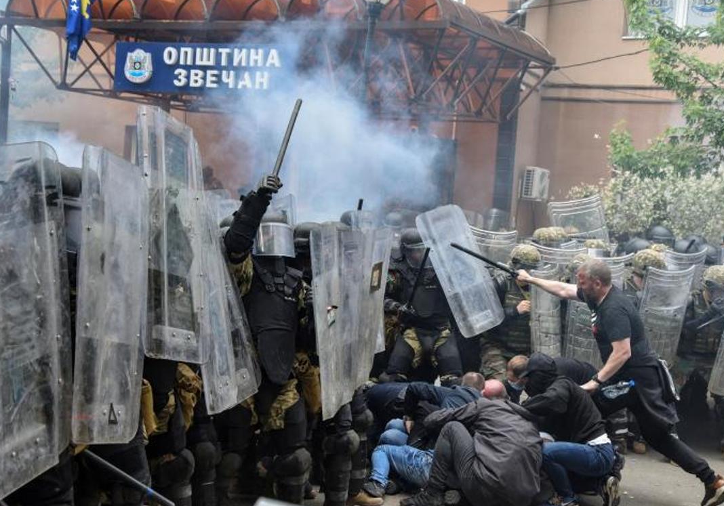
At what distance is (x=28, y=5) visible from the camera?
13666 mm

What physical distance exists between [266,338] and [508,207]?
11391 mm

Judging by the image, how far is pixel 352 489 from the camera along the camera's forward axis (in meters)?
6.08

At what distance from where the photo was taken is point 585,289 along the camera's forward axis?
264 inches

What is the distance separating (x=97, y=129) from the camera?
17808mm

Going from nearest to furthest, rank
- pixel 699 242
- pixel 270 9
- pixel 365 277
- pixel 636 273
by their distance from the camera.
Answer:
pixel 365 277, pixel 636 273, pixel 699 242, pixel 270 9

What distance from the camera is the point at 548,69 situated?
14.0 m

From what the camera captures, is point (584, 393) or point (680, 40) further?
point (680, 40)

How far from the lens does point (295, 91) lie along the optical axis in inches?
495

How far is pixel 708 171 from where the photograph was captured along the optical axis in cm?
1282

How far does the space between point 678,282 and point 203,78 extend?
6781 mm

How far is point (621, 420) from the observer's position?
754 cm

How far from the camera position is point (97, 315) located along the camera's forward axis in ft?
11.9

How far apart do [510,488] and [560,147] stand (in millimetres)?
11880

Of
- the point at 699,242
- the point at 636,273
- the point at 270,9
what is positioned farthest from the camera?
the point at 270,9

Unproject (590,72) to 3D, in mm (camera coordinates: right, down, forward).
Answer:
(3639, -2879, 16894)

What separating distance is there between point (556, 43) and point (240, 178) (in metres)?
5.56

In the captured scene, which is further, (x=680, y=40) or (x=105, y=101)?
(x=105, y=101)

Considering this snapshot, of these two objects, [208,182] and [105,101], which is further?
[105,101]

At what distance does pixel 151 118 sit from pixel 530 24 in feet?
42.5

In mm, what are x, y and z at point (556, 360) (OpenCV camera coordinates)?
(1273, 699, 6953)

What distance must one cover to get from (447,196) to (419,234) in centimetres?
789

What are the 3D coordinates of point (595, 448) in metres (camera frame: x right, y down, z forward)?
(1.38, 1.16, 6.32)
